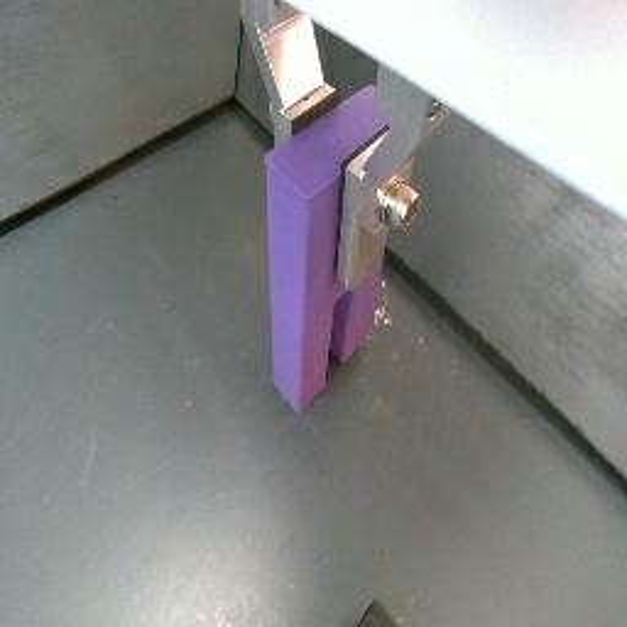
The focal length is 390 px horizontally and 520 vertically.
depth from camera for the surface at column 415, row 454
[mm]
approx. 181 millimeters
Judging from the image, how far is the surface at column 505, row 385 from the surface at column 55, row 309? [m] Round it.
approx. 0.24 meters
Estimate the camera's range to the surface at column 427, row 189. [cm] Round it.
approx. 22 centimeters
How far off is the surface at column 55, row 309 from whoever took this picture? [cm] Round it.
approx. 21 centimeters
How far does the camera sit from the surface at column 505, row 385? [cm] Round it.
approx. 20 centimeters
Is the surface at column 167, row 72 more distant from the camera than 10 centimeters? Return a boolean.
true
